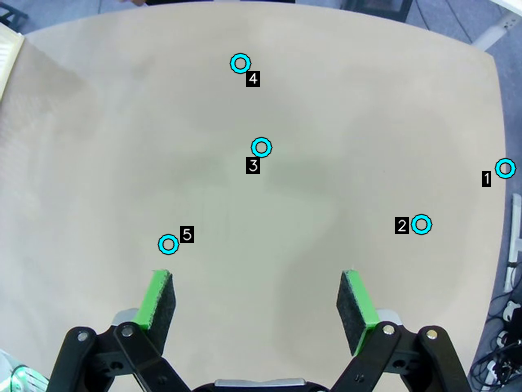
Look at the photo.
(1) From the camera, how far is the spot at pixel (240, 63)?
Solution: About 33.0 centimetres.
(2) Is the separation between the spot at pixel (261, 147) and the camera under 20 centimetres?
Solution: no
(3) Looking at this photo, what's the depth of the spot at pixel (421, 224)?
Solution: Roughly 30.8 centimetres.
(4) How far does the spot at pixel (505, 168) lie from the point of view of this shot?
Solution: Somewhere near 30.2 centimetres.
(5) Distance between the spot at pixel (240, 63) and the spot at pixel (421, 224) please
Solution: They're about 28.7 centimetres apart.
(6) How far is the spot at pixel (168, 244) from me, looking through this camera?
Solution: Depth: 32.6 centimetres.
